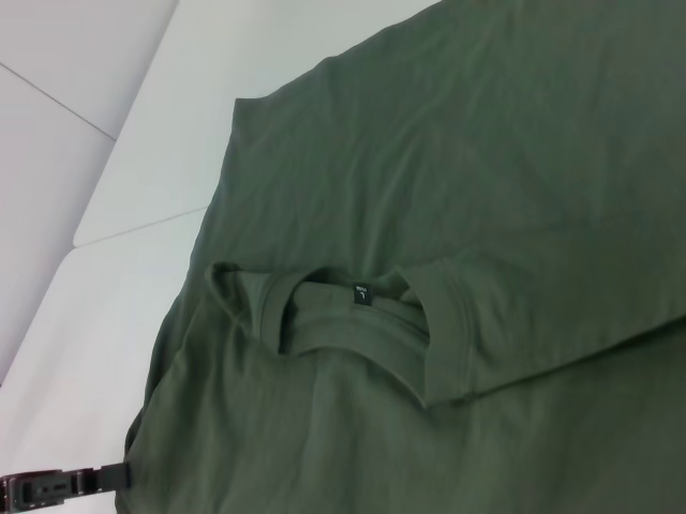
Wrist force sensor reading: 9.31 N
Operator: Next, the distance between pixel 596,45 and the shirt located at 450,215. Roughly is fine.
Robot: approx. 14 cm
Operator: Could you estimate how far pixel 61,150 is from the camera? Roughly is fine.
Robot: approx. 95 cm
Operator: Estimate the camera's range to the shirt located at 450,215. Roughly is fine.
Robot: approx. 43 cm
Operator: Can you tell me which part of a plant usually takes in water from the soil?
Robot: The roots.
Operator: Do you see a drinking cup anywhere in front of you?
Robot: No, there isn't one.
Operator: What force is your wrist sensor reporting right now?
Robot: My wrist sensor is reporting 9.31 N.
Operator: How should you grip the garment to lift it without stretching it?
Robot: Gently pinch it at both shoulders.
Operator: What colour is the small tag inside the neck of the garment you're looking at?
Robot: The small tag is black.
